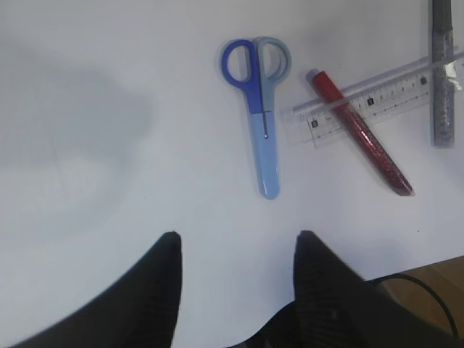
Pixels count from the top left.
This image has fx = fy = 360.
From what the wrist cam shows, up or down to be dead-on the scissors? Up
Say how the jaws should travel, in their own frame, to arrive at the ruler. Right by 13.1 centimetres; up by 2.2 centimetres; forward by 19.0 centimetres
How far forward is the scissors, measured from the fingertips along where the gripper points? 16.9 centimetres
Do you need to move left to be aligned with the scissors? Answer yes or no. No
